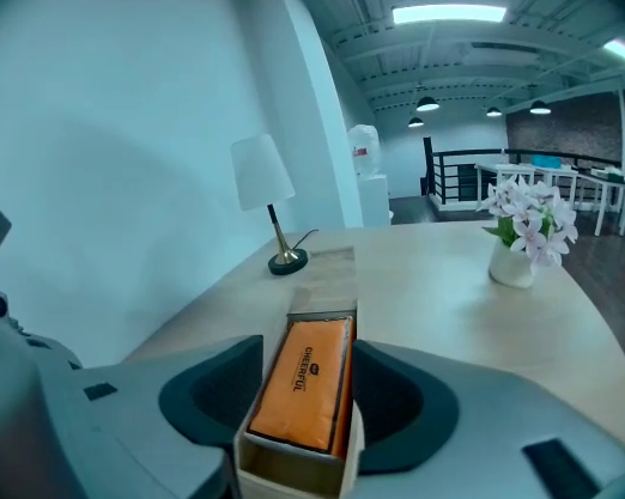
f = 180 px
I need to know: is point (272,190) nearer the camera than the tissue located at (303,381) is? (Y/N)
N
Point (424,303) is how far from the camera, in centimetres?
The depth is 30.2 centimetres.
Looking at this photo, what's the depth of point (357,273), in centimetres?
I'd estimate 44.9 centimetres.
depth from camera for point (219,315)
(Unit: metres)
0.421 metres.
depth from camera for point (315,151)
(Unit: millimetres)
Around 942 millimetres.
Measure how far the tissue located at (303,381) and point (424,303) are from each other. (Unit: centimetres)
roughly 26.4 centimetres
